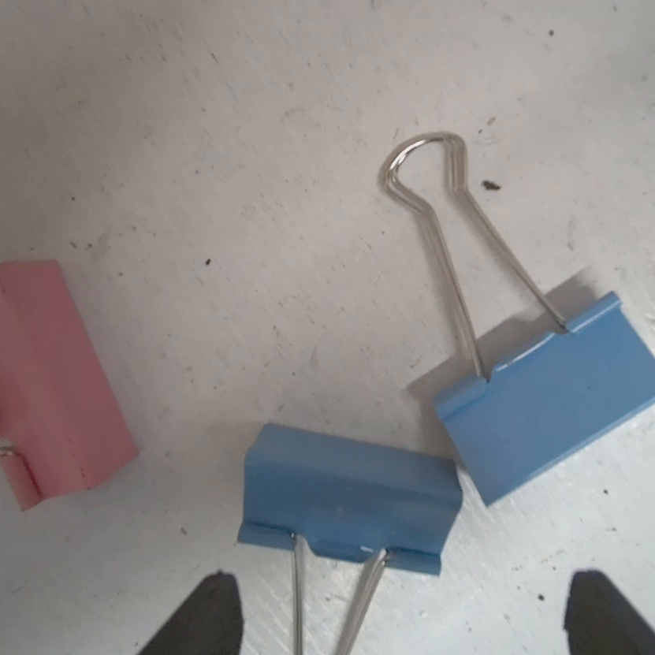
Report the longest visible dimension of the blue clip. In cm, please. A rough figure will do. Format: JSON -> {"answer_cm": 5}
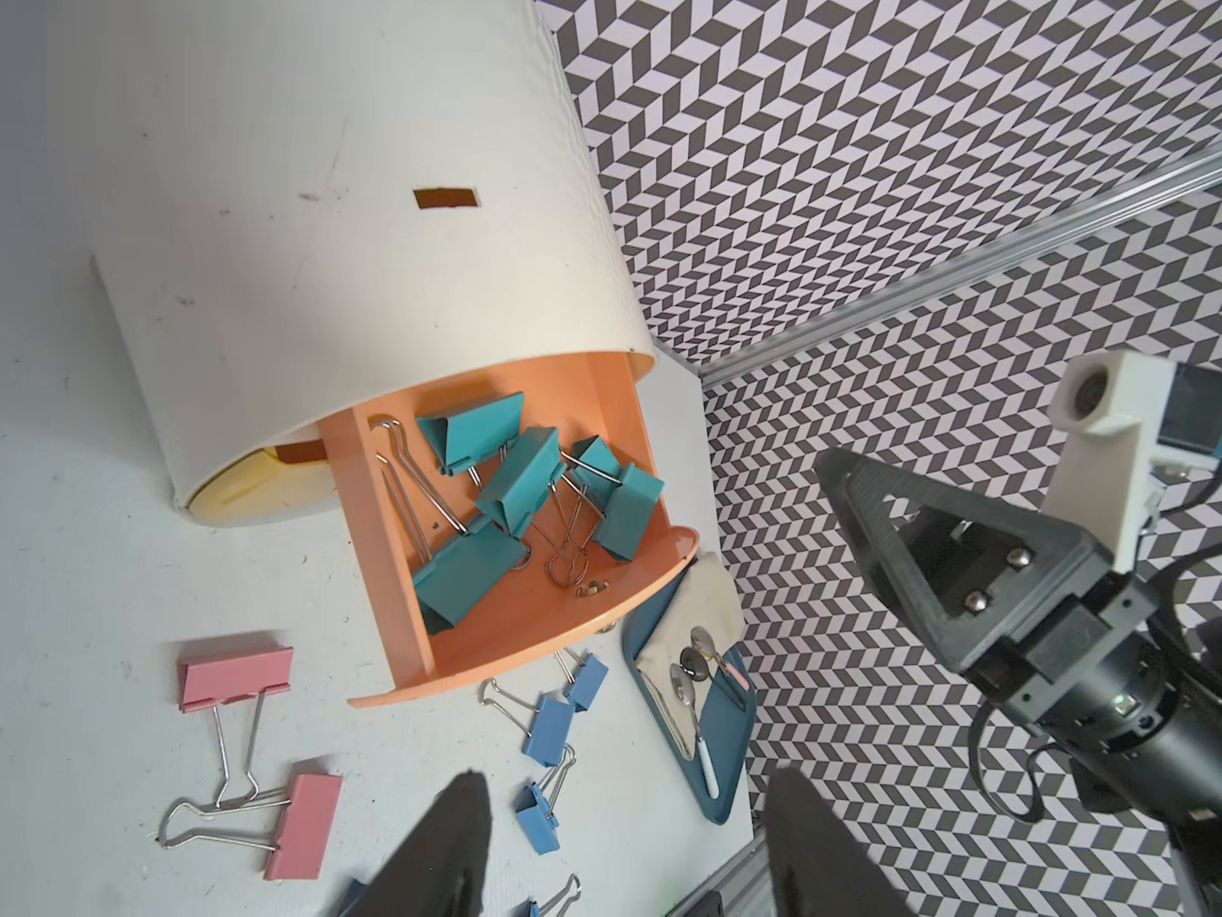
Report the longest visible dimension of the teal binder clips. In cm, please. A rough figure will do. Format: JSON -> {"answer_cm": 6}
